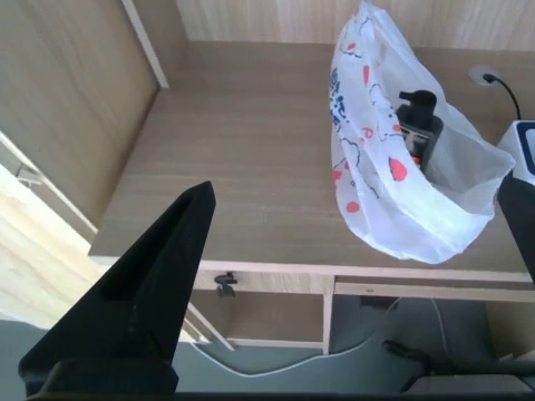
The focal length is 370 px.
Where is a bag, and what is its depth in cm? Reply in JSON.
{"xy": [418, 218], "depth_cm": 42.0}
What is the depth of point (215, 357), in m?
1.053
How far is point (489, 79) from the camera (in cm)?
64.9
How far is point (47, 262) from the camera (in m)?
0.614
